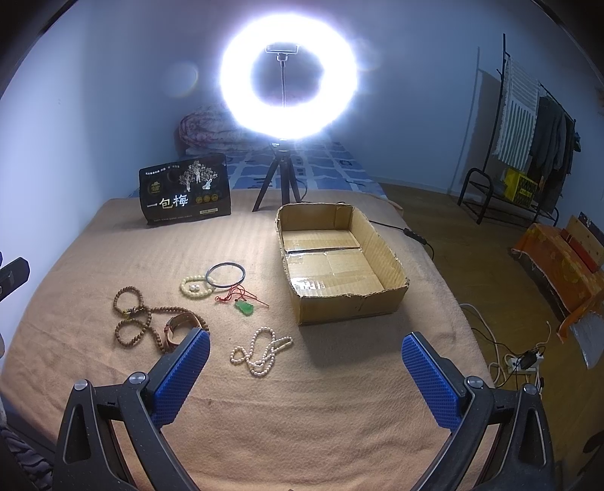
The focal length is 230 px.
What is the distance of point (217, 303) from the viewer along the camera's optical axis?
1.133 ft

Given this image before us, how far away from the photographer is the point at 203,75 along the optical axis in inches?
43.12

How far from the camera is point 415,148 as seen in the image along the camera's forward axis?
5.348 feet

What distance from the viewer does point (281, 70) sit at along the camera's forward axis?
353mm

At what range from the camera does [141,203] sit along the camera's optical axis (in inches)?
18.19

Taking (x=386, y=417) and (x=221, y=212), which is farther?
(x=221, y=212)

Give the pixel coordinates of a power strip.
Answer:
[522,362]

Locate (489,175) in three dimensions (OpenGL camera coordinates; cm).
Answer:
(174.5, 81.9, -154.3)

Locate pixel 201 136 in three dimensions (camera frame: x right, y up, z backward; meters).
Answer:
(-0.562, 0.686, -1.043)

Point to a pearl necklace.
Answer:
(262, 351)

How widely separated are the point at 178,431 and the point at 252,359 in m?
0.14

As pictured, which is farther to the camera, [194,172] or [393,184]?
[393,184]

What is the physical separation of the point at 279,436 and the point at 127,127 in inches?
42.72

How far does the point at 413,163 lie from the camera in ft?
5.64

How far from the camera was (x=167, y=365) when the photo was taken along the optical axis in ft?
0.24

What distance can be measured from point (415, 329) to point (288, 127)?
1.504ft

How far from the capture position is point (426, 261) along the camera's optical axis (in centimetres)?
47.5

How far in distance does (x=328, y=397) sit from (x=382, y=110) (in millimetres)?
1888

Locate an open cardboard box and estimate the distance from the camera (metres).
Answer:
[339, 260], 0.437 metres

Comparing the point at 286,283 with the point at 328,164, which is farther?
the point at 328,164
